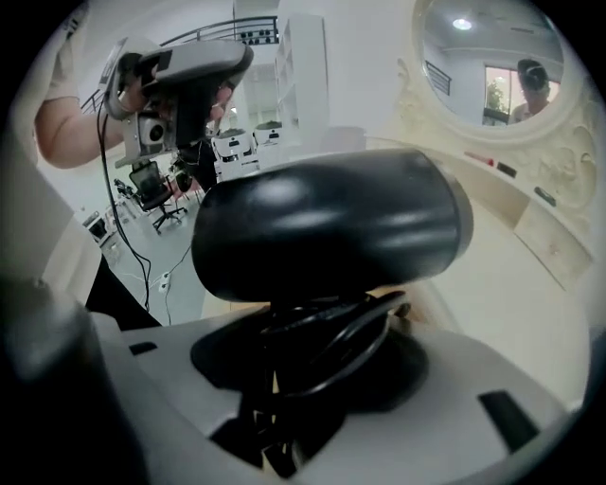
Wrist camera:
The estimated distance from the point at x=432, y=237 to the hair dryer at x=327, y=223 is 5.7 cm.
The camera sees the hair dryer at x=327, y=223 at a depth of 6.4 cm.
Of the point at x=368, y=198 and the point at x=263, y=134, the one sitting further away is the point at x=263, y=134.
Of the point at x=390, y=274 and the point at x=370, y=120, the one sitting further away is the point at x=370, y=120.
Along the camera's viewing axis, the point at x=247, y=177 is 7.9 cm out.
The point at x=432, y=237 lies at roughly 6.1 cm from the camera.
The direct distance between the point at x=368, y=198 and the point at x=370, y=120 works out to 85.1 cm.
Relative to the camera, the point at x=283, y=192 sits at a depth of 6.9 cm.
